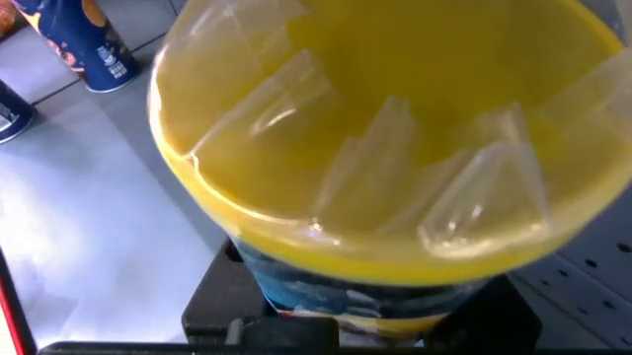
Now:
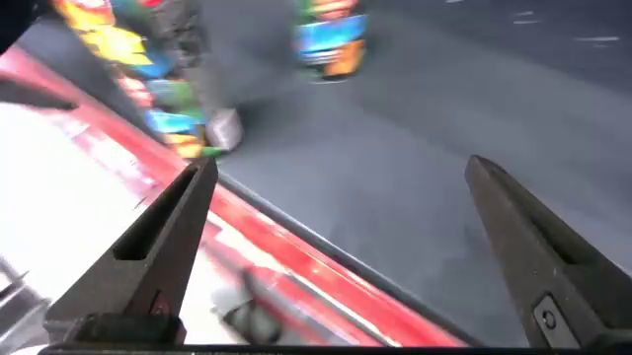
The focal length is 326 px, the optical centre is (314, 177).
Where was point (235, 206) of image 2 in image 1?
out of view
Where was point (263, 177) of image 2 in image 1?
out of view
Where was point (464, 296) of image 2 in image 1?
out of view
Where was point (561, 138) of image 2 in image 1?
out of view
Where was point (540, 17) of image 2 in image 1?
out of view
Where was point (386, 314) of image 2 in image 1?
out of view
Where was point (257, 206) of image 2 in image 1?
out of view
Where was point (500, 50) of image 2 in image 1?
out of view
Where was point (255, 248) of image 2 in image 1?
out of view
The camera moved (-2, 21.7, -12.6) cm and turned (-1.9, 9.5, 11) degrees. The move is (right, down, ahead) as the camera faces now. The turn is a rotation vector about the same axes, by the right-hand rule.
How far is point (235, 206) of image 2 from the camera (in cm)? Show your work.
Match in image 1: out of view, so can't triangulate
Estimated depth ≈ 28.1 cm
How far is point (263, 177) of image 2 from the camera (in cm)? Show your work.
Match in image 1: out of view, so can't triangulate
Estimated depth ≈ 28.8 cm
